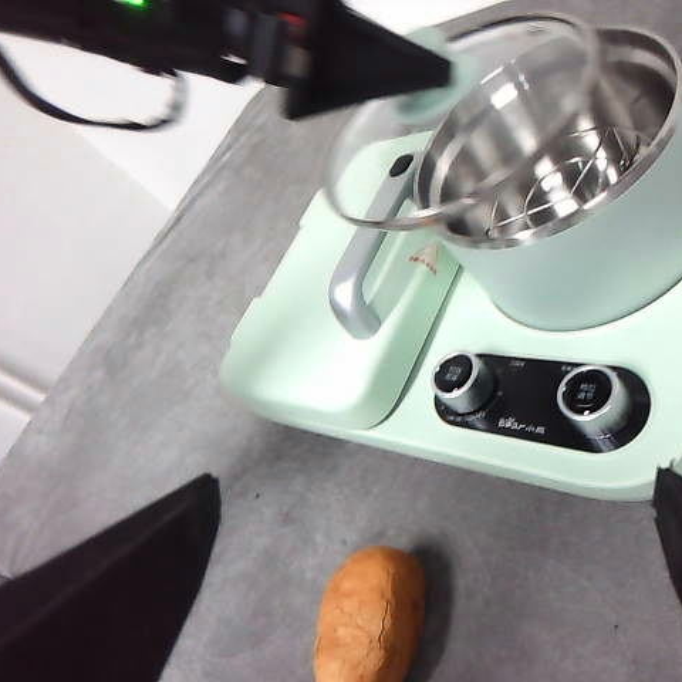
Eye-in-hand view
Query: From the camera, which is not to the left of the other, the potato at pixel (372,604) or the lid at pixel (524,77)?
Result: The lid.
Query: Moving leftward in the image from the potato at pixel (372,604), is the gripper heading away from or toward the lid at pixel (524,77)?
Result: Away from.
